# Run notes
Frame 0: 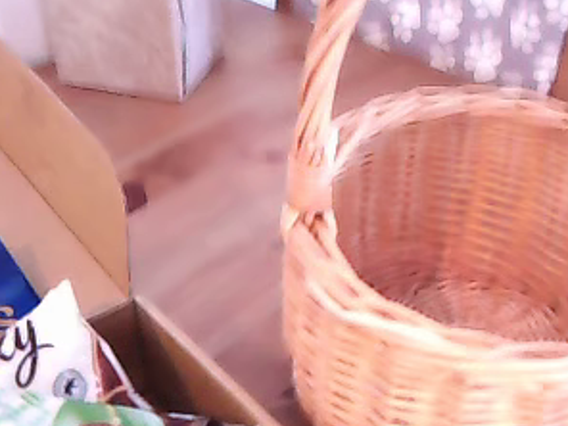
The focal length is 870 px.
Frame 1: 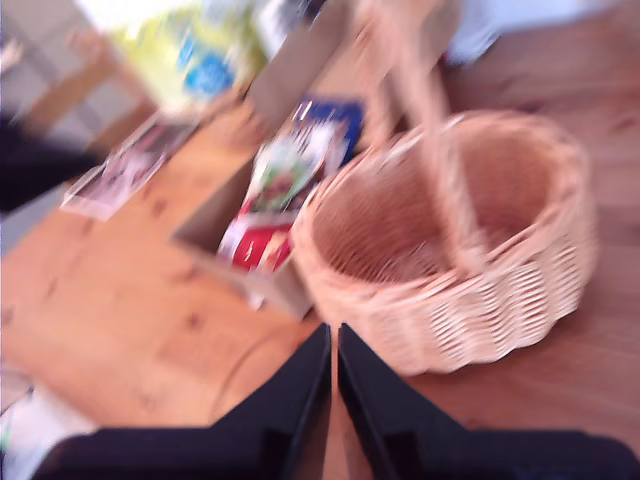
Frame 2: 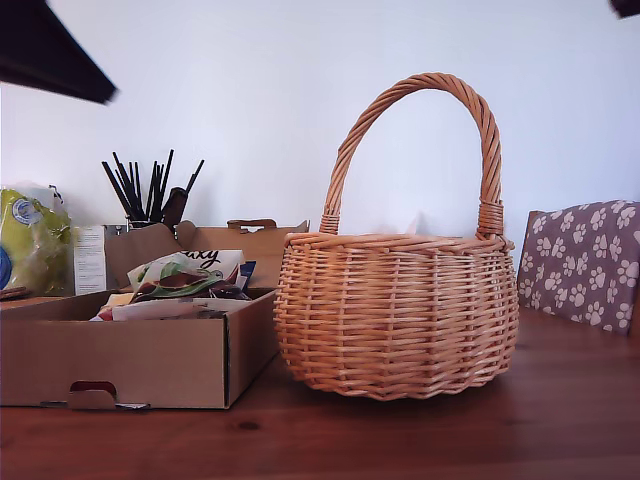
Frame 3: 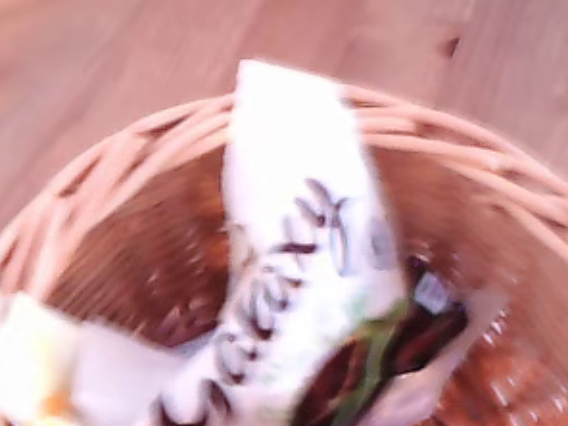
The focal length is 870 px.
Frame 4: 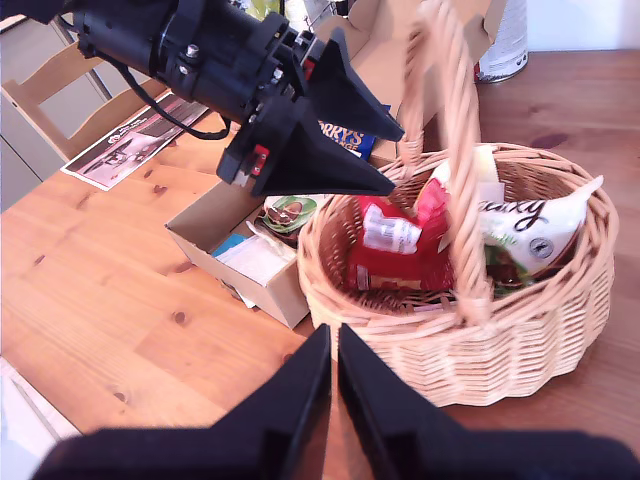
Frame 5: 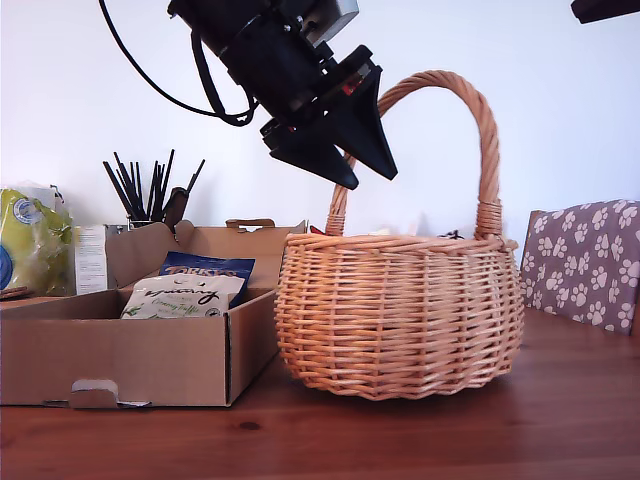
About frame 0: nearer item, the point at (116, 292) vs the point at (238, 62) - The point at (116, 292).
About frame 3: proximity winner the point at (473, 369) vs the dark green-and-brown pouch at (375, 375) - The dark green-and-brown pouch at (375, 375).
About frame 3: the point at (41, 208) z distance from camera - 21.5 cm.
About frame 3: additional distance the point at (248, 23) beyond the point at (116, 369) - 20.5 cm.
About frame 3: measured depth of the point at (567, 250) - 21.1 cm.
